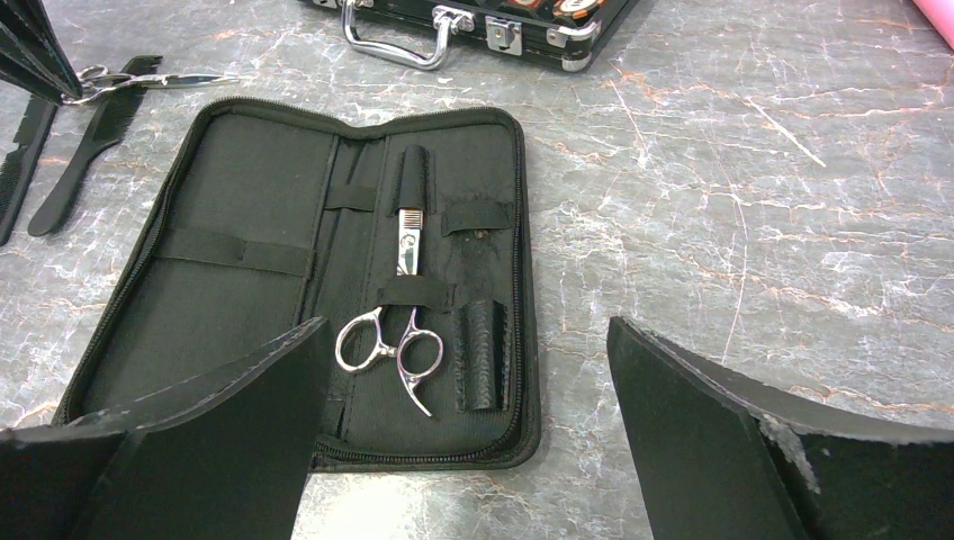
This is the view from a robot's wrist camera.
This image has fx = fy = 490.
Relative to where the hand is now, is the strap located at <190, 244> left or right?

Left

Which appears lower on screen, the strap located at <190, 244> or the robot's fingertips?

The robot's fingertips

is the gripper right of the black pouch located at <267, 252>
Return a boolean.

True

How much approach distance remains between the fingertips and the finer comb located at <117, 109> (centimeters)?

Approx. 27.2 cm

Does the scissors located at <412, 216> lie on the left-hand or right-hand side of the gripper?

Left

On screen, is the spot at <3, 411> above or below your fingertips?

Below

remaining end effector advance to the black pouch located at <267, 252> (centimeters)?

Approx. 9.7 cm

